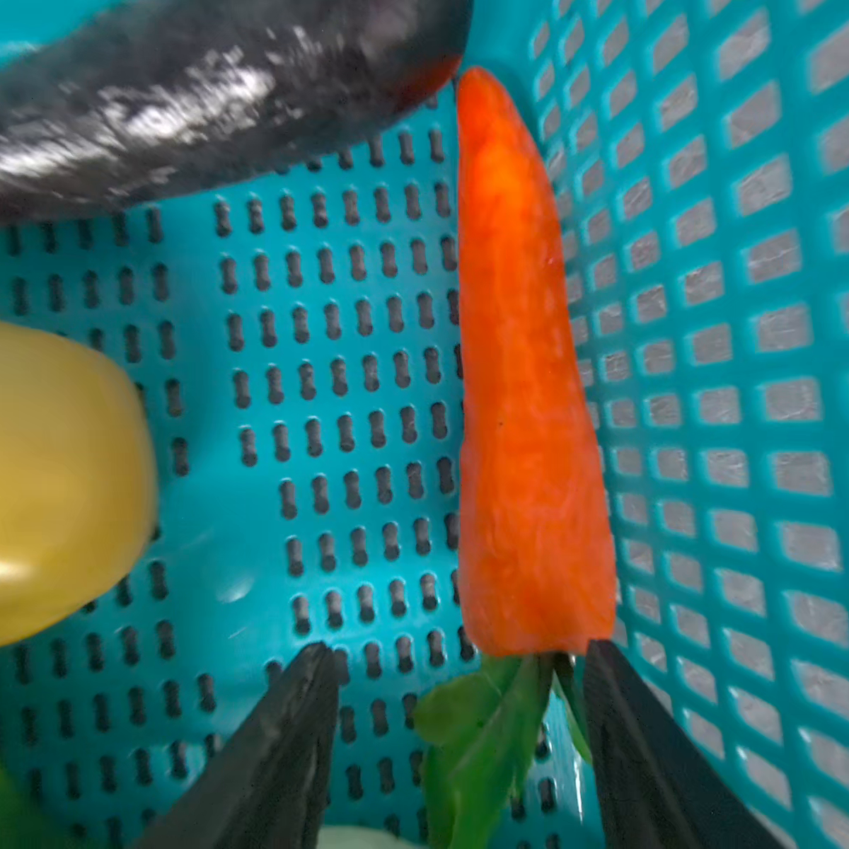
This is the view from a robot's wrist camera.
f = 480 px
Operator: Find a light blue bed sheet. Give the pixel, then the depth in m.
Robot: no light blue bed sheet in view
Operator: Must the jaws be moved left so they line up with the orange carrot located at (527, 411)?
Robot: no
